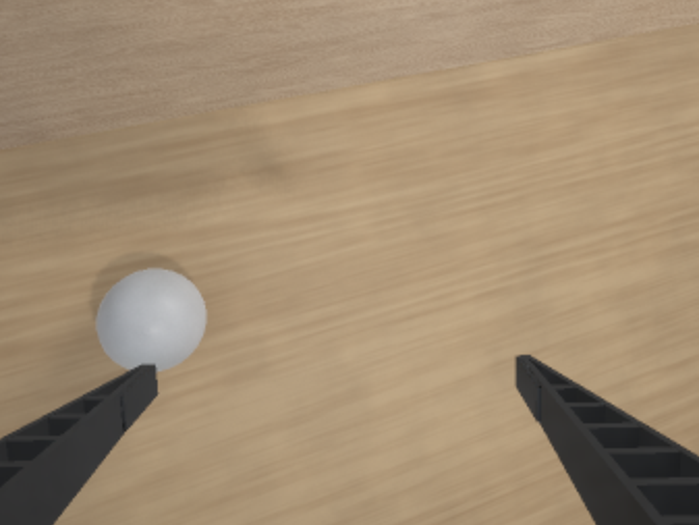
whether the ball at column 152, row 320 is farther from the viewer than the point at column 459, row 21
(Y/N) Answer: N.
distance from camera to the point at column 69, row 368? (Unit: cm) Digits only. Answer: 32.6
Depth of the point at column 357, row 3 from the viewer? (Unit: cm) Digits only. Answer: 99.4
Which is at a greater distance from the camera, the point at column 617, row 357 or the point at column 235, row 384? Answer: point at column 617, row 357
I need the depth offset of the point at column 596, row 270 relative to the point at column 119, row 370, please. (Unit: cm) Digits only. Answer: 7.3
